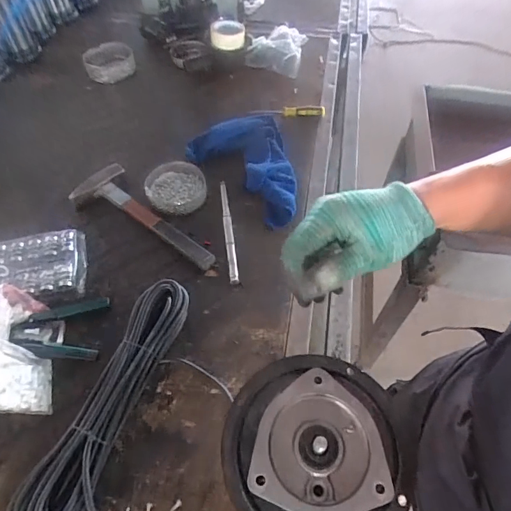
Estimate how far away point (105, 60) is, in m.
1.103
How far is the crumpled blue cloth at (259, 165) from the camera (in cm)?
82.8
